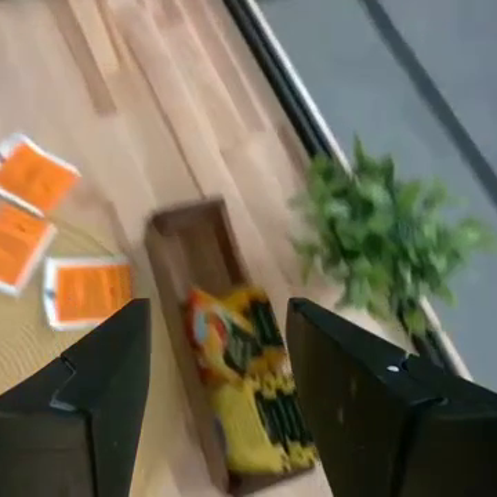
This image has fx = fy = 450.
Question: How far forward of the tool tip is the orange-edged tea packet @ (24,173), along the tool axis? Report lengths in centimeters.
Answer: around 36.0 centimeters

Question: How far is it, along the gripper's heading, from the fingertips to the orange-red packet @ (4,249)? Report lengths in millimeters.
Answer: around 304 millimeters

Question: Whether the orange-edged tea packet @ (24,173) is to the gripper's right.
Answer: no

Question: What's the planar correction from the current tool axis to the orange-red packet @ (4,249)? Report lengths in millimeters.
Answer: 184 millimeters left / 99 millimeters down

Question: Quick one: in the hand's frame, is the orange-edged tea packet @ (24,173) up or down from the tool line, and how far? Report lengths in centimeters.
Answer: 3.7 centimeters down

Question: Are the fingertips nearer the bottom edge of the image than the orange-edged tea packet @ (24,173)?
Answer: yes

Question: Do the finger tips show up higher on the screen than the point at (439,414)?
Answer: yes

